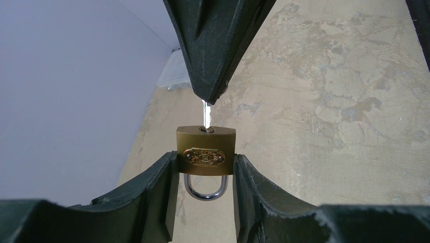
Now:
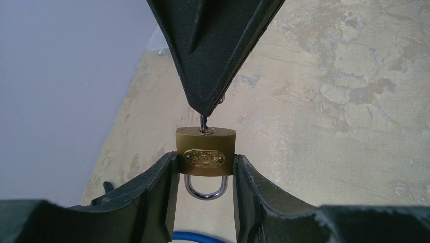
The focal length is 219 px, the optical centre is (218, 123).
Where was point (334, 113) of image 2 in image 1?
[329, 132]
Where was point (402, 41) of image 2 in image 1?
[382, 63]
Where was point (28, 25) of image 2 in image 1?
[55, 74]
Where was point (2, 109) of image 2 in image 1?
[31, 148]
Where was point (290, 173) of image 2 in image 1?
[293, 192]
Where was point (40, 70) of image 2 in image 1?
[64, 111]
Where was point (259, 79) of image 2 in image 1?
[259, 106]
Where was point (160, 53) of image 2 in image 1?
[169, 89]
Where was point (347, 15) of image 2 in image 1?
[332, 44]
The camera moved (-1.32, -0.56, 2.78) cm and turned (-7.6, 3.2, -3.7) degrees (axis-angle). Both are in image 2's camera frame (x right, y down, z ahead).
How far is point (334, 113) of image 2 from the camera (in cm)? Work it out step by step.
Same point in image 1: (329, 132)
Lens distortion: small
Corrected for the turn = (329, 132) rotated by (7.6, -3.2, 3.7) degrees = (314, 110)
Disparity in x = 314 - 334 = -20 px
Pixels from centre = 314 - 218 = 96 px
Depth = (focal length × move right - pixels from centre × move ahead) / disparity = (219 × (-1.32) - 96 × 2.78) / (-20) = (-289.08 - 266.88) / (-20) = -555.96 / (-20) = 27.8 cm
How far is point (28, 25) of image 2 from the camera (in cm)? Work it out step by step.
Same point in image 1: (55, 74)
Lens distortion: small
Corrected for the turn = (55, 74) rotated by (7.6, -3.2, 3.7) degrees = (32, 27)
Disparity in x = 32 - 28 = 4 px, too small to triangulate
Estimated depth ≈ 49.9 cm
